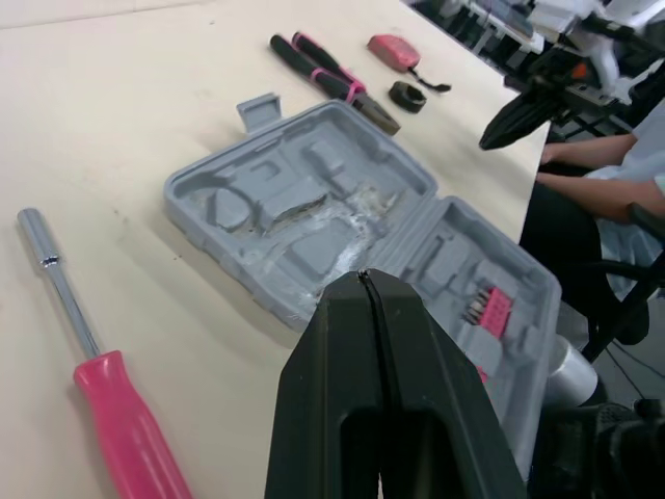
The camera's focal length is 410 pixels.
Give the depth of the case @ (353, 218) relative to the camera. Answer in cm.
about 29.1 cm
Give the depth of the spot at pixel (421, 236) relative to the camera. Answer in cm.
about 29.4 cm
Give the depth of the spot at pixel (128, 201) relative to the camera. Answer in cm.
about 23.3 cm
Give the depth of the spot at pixel (430, 148) relative to the camera. Answer in cm.
about 42.6 cm
